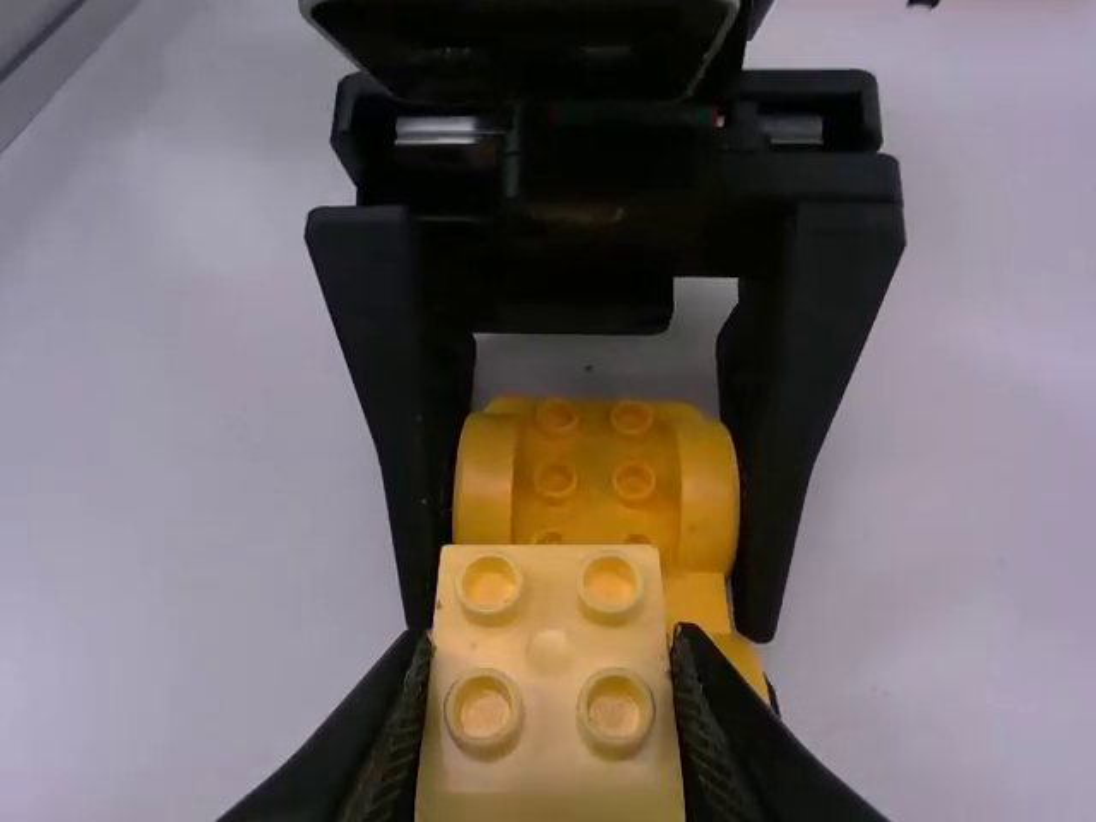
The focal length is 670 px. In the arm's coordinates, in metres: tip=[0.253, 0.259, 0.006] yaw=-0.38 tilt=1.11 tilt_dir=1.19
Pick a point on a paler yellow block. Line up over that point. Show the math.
Paler yellow block: pixel (550, 706)
Spot straight below the gripper: (554, 665)
Offset right in the picture ≈ -0.001 m
Offset up in the picture ≈ -0.008 m
Picture right, in the arm's axes = (cos(yaw), sin(yaw)) = (cos(-0.38), sin(-0.38)) = (0.929, -0.371)
Picture up, in the arm's axes = (-sin(yaw), cos(yaw)) = (0.371, 0.929)
Move = offset right × picture right + offset up × picture up = -0.001 × (0.929, -0.371) + (-0.008) × (0.371, 0.929) = (-0.004, -0.007) m
Target = tip + move = (0.253, 0.259) + (-0.004, -0.007) = (0.249, 0.252) m
Distance to move = √((-0.004)² + (-0.007)²) = 0.008 m
Lined up before the move (within 0.02 m)? 0.008 < 0.02, so yes
